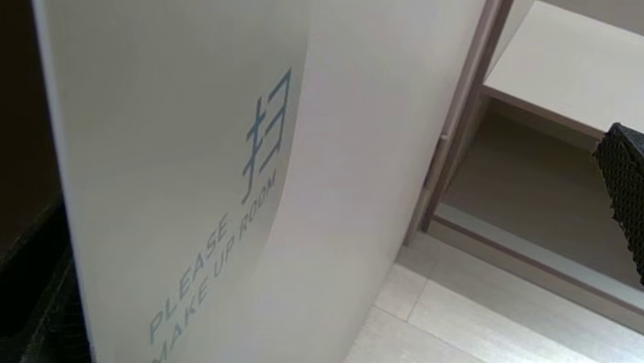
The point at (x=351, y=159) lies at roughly fifty-three centimetres from the camera.
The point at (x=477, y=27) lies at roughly ninety-seven centimetres from the camera.
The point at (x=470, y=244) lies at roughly one hundred twenty-nine centimetres from the camera.
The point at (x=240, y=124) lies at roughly twelve centimetres from the camera.
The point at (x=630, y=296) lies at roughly one hundred twenty-one centimetres from the camera.
